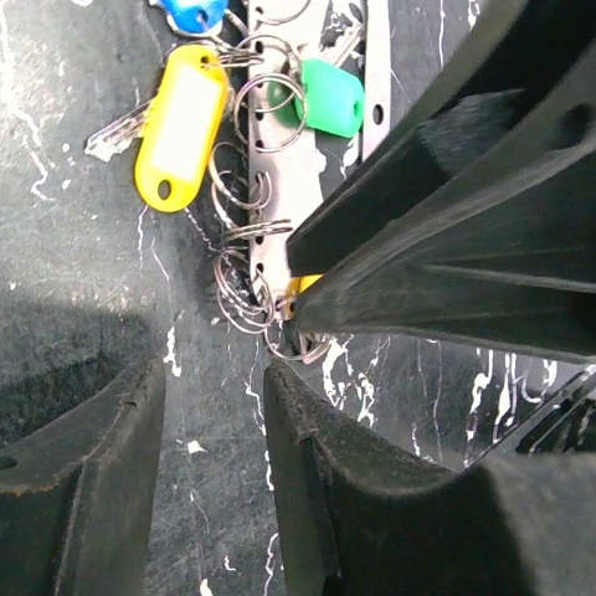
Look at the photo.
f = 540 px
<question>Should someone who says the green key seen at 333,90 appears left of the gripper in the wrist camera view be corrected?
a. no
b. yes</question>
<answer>b.</answer>
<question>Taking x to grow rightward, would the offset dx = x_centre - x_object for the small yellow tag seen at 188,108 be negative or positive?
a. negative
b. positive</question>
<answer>b.</answer>
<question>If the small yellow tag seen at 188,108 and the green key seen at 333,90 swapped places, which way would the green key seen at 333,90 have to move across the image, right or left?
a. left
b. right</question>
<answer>a.</answer>
